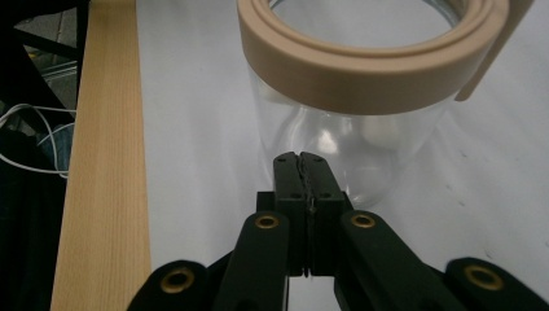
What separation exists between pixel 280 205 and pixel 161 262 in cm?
10.1

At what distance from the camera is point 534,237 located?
0.435ft

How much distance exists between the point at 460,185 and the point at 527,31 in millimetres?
133

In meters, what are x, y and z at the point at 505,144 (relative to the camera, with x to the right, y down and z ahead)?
(0.129, -0.006, 0.156)

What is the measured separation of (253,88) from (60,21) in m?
1.341

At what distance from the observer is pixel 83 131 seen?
0.654ft

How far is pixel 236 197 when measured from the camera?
160mm

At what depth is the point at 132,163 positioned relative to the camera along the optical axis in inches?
7.14

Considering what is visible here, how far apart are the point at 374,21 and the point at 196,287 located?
226 millimetres

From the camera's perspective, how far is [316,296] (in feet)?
0.433

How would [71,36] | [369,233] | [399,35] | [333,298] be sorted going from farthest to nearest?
1. [71,36]
2. [399,35]
3. [333,298]
4. [369,233]

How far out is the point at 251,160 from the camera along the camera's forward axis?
17.0 centimetres

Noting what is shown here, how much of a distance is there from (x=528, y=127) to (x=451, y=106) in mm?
41

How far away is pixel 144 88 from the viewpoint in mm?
206

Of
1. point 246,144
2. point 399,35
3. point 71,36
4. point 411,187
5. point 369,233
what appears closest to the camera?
point 369,233

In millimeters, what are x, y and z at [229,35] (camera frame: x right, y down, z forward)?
(-35, -96, 225)

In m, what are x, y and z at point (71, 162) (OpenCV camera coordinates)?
(-0.136, 0.005, 0.188)

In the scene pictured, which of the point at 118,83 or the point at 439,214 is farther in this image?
the point at 118,83

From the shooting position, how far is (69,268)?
0.505 feet

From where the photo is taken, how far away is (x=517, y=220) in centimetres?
13.7

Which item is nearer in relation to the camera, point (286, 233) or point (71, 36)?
point (286, 233)

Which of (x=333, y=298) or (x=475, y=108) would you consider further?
(x=475, y=108)
